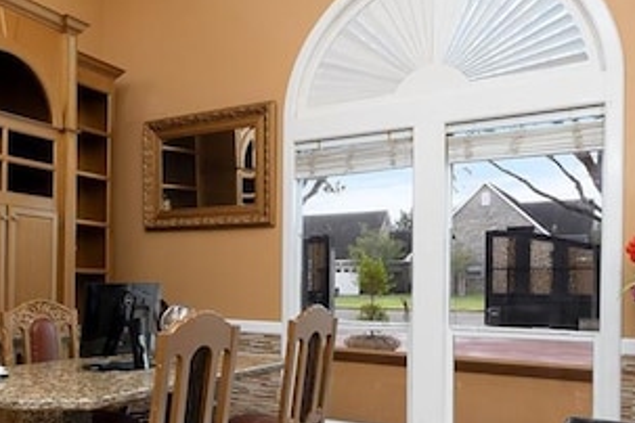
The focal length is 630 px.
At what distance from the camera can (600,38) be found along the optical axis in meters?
3.90

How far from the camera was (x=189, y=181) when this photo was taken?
478 cm

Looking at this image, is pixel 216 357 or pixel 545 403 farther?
pixel 545 403

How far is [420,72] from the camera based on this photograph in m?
4.27

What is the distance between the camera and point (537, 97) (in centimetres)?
396

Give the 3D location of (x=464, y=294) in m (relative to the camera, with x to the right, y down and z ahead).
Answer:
(0.86, 0.53, 4.11)

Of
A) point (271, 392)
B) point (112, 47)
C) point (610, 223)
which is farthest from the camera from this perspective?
point (112, 47)

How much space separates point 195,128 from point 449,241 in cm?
197

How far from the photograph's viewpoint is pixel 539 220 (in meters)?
4.01

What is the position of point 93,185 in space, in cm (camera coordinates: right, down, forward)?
(-183, -22, 497)

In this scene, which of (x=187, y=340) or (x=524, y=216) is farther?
(x=524, y=216)

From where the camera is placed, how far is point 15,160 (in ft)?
11.9

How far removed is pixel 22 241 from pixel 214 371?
6.61 ft

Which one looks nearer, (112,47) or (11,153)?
(11,153)

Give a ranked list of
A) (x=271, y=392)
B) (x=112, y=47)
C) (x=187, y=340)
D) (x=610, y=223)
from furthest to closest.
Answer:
(x=112, y=47)
(x=271, y=392)
(x=610, y=223)
(x=187, y=340)

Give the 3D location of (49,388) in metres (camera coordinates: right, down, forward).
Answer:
(-0.97, 0.64, 2.11)

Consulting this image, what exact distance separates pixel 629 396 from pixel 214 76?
130 inches

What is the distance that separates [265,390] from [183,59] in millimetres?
2566

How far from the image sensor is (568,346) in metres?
3.86

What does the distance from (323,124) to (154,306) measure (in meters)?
1.93

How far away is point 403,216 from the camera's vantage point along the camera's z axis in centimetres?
429

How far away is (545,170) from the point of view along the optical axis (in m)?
4.02

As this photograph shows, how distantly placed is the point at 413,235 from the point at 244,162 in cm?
128
